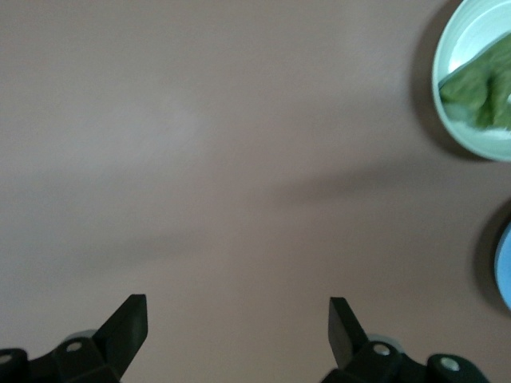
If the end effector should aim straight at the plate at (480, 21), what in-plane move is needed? Right: 24.7 centimetres, up: 23.1 centimetres.
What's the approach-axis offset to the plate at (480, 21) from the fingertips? 18.5 centimetres.
